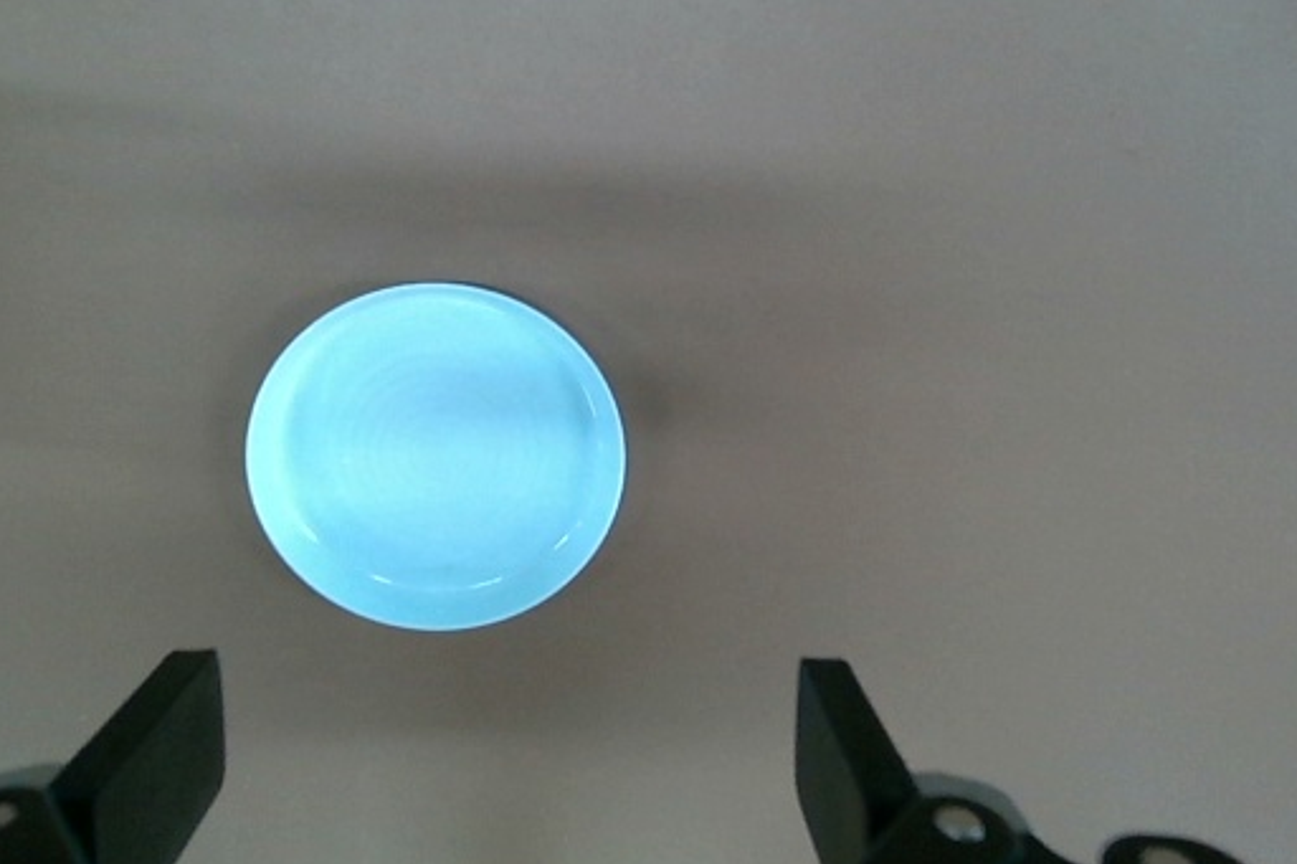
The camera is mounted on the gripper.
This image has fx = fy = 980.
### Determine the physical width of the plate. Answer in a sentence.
The width across the plate works out to 18.7 cm.

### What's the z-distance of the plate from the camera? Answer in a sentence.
The depth of the plate is 49.7 cm.

